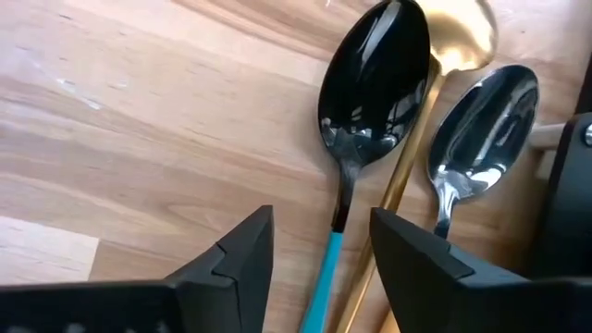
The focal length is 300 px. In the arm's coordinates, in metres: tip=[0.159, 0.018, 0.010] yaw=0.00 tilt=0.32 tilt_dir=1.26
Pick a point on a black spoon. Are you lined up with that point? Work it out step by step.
Black spoon: pixel (375, 83)
Going straight down, the gripper lands at: (319, 204)
Gap right in the image ≈ 0.018 m
Gap up in the image ≈ 0.050 m
Image right, in the arm's axes = (cos(yaw), sin(yaw)) = (cos(0.00), sin(0.00)) = (1.000, 0.000)
Image up, in the arm's axes = (-sin(yaw), cos(yaw)) = (0.000, 1.000)
Move = gap right * image right + gap up * image up = 0.018 * (1.000, 0.000) + 0.050 * (0.000, 1.000) = (0.018, 0.050) m
Target = tip + move = (0.159, 0.018) + (0.018, 0.050) = (0.177, 0.068) m
Length of the move = sqrt(0.018^2 + 0.050^2) = 0.053 m
Lined up (within 0.02 m)? 0.053 >= 0.02, so no
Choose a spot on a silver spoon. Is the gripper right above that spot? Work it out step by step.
Silver spoon: pixel (481, 120)
Going straight down, the gripper lands at: (319, 204)
Gap right in the image ≈ 0.068 m
Gap up in the image ≈ 0.037 m
Image right, in the arm's axes = (cos(yaw), sin(yaw)) = (cos(0.00), sin(0.00)) = (1.000, 0.000)
Image up, in the arm's axes = (-sin(yaw), cos(yaw)) = (0.000, 1.000)
Move = gap right * image right + gap up * image up = 0.068 * (1.000, 0.000) + 0.037 * (0.000, 1.000) = (0.068, 0.037) m
Target = tip + move = (0.159, 0.018) + (0.068, 0.037) = (0.227, 0.055) m
Length of the move = sqrt(0.068^2 + 0.037^2) = 0.077 m
Lined up (within 0.02 m)? 0.077 >= 0.02, so no
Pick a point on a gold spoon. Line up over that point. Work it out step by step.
Gold spoon: pixel (453, 52)
Going straight down, the gripper lands at: (319, 204)
Gap right in the image ≈ 0.057 m
Gap up in the image ≈ 0.067 m
Image right, in the arm's axes = (cos(yaw), sin(yaw)) = (cos(0.00), sin(0.00)) = (1.000, 0.000)
Image up, in the arm's axes = (-sin(yaw), cos(yaw)) = (0.000, 1.000)
Move = gap right * image right + gap up * image up = 0.057 * (1.000, 0.000) + 0.067 * (0.000, 1.000) = (0.057, 0.067) m
Target = tip + move = (0.159, 0.018) + (0.057, 0.067) = (0.216, 0.085) m
Length of the move = sqrt(0.057^2 + 0.067^2) = 0.088 m
Lined up before the move (within 0.02 m)? 0.088 >= 0.02, so no
